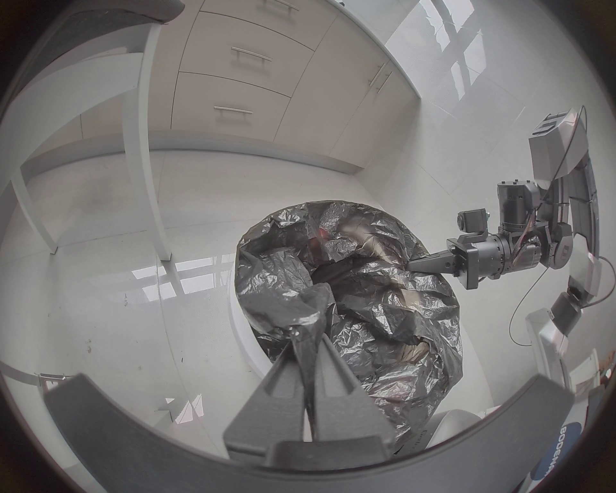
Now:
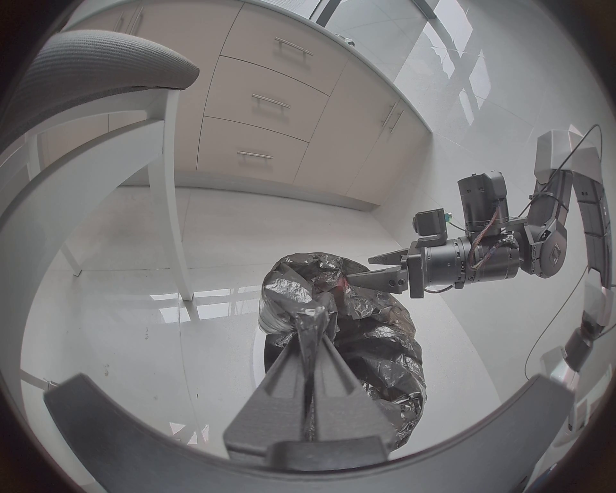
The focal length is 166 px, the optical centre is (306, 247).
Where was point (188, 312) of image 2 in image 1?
[167, 273]
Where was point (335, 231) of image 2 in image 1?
[318, 190]
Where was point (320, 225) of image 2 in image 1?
[302, 184]
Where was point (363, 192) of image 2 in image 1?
[346, 153]
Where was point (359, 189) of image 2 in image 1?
[342, 150]
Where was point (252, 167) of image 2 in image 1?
[230, 123]
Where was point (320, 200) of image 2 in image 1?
[302, 160]
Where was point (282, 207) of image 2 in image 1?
[262, 166]
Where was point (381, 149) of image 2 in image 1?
[367, 110]
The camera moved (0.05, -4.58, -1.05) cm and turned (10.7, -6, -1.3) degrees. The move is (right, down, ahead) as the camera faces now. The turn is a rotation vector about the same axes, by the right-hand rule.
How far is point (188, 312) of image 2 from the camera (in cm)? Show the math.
Match in image 1: (167, 273)
Lens distortion: too large to triangulate
Estimated depth ~ 33.1 cm
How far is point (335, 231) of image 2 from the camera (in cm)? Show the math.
Match in image 1: (318, 190)
Lens distortion: small
Corrected for the turn = (318, 190) rotated by (-10.7, 6, 1.3) degrees = (336, 223)
Shift in y = 223 - 231 = -8 px, too small to triangulate
Estimated depth ~ 88.1 cm
